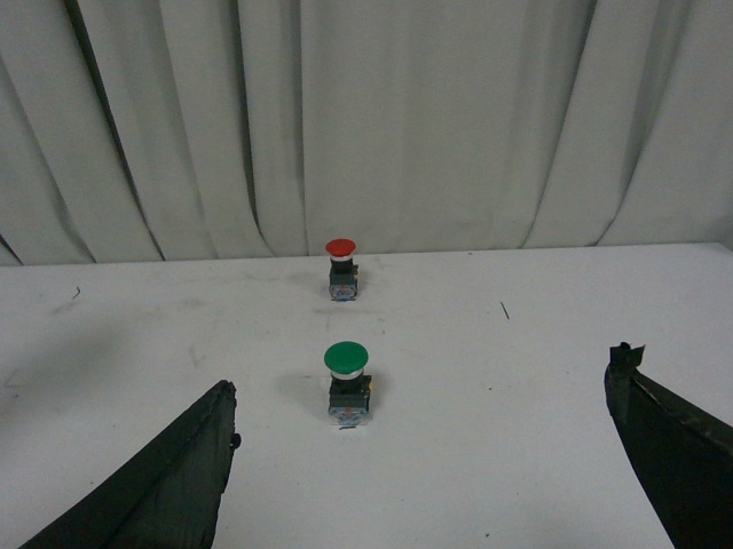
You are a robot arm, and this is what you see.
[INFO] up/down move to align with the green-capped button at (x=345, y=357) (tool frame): down 0.18 meters
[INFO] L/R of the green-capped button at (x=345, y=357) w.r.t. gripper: left
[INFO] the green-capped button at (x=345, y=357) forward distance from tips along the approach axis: 0.23 meters
